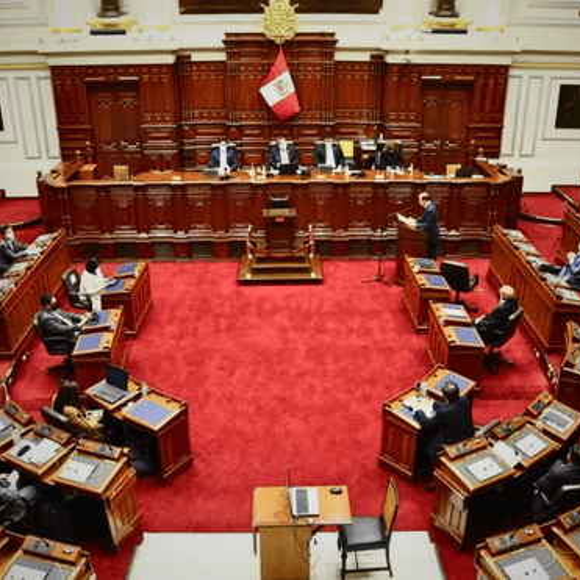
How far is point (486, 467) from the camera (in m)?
6.051
